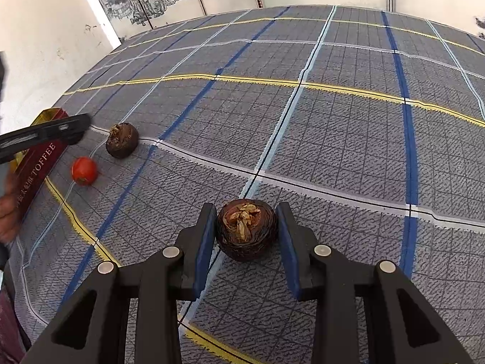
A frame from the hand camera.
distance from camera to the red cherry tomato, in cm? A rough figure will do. 18 cm
